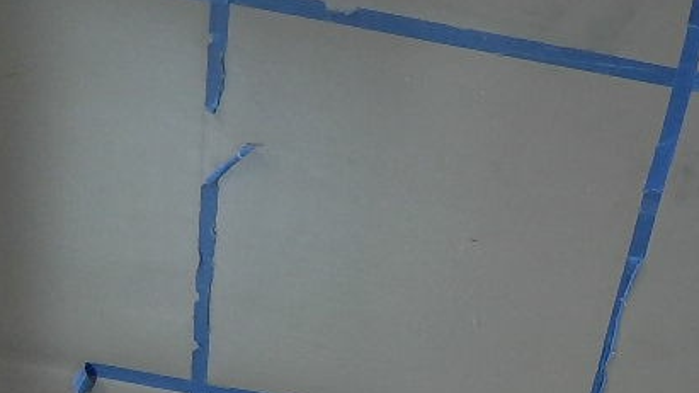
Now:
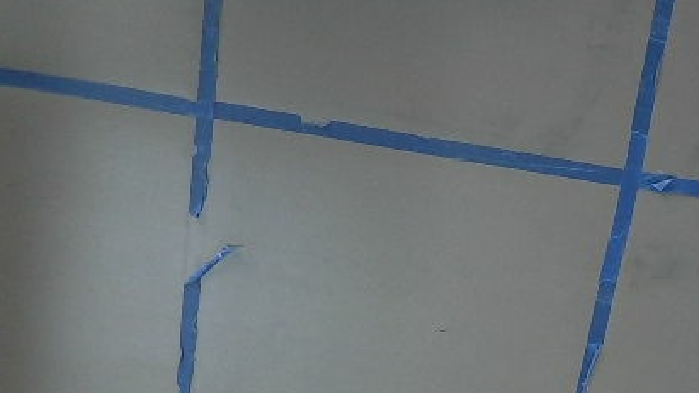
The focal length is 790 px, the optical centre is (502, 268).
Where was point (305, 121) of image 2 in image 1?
[329, 8]
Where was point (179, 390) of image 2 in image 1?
[198, 296]
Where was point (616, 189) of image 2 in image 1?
[668, 90]
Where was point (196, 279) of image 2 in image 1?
[214, 180]
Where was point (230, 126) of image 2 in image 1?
[248, 12]
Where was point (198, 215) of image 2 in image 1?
[214, 110]
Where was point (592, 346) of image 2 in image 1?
[633, 259]
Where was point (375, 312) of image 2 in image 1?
[403, 219]
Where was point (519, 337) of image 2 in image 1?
[556, 249]
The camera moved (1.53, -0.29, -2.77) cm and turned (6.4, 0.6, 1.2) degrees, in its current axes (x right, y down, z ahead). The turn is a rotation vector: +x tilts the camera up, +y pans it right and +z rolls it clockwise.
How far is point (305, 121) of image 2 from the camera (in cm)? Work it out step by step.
Match in image 1: (329, 8)
Lens distortion: small
Without the rotation = (329, 8) rotated by (-6.4, -0.6, -1.2) degrees = (321, 106)
Parallax in x = 321 - 305 = 16 px
Pixels from centre = 321 - 502 = -181 px
Depth = (focal length × move right - pixels from centre × move ahead) / parallax = (790 × 1.53 - (-181) × (-2.77)) / 16 = (1208.7 - 501.37) / 16 = 707.33 / 16 = 44.2 cm
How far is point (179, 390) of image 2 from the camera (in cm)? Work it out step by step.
Match in image 1: (198, 296)
Lens distortion: small
Without the rotation = (198, 296) rotated by (-6.4, -0.6, -1.2) degrees = (187, 392)
Parallax in x = 187 - 179 = 8 px, too small to triangulate
Estimated depth ≈ 48.5 cm
